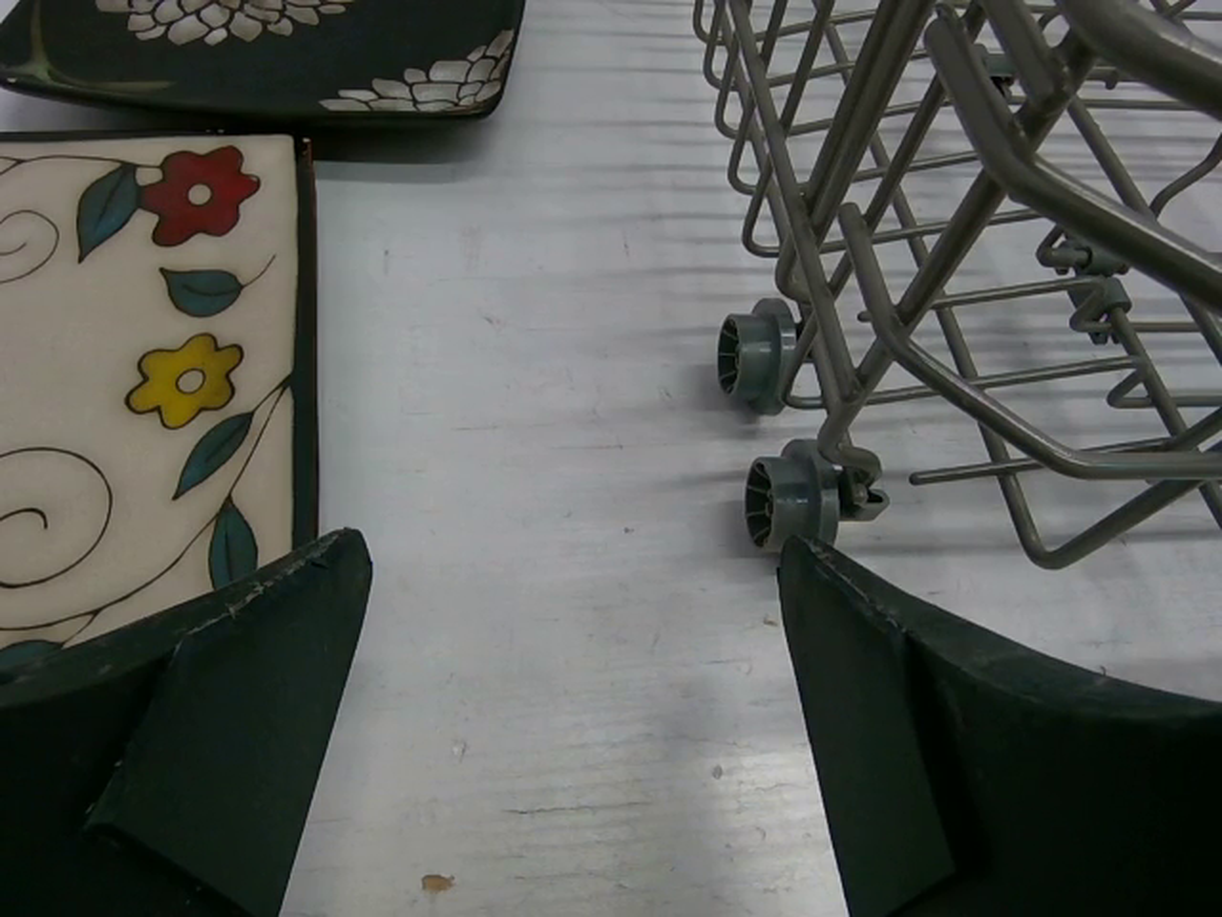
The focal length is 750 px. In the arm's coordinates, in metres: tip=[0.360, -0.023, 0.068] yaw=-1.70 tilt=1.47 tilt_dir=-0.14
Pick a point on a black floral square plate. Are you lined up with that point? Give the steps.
Black floral square plate: pixel (319, 62)
Where the gripper would land if lowered vertically: (555, 653)
Offset right in the image ≈ -0.107 m
Offset up in the image ≈ 0.243 m
Image right, in the arm's axes = (cos(yaw), sin(yaw)) = (cos(-1.70), sin(-1.70)) = (-0.129, -0.992)
Image up, in the arm's axes = (-sin(yaw), cos(yaw)) = (0.992, -0.129)
Move = offset right × image right + offset up × image up = -0.107 × (-0.129, -0.992) + 0.243 × (0.992, -0.129) = (0.255, 0.075) m
Goal = tip + move = (0.360, -0.023) + (0.255, 0.075) = (0.615, 0.052) m
Distance to move = √(0.255² + 0.075²) = 0.266 m
Lined up (within 0.02 m)? 0.266 ≥ 0.02, so no
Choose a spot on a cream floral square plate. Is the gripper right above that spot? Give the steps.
Cream floral square plate: pixel (159, 419)
Where the gripper would land if lowered vertically: (555, 653)
Offset right in the image ≈ -0.117 m
Offset up in the image ≈ 0.060 m
Image right, in the arm's axes = (cos(yaw), sin(yaw)) = (cos(-1.70), sin(-1.70)) = (-0.129, -0.992)
Image up, in the arm's axes = (-sin(yaw), cos(yaw)) = (0.992, -0.129)
Move = offset right × image right + offset up × image up = -0.117 × (-0.129, -0.992) + 0.060 × (0.992, -0.129) = (0.075, 0.108) m
Goal = tip + move = (0.360, -0.023) + (0.075, 0.108) = (0.435, 0.085) m
Distance to move = √(0.075² + 0.108²) = 0.131 m
Lined up (within 0.02 m)? 0.131 ≥ 0.02, so no
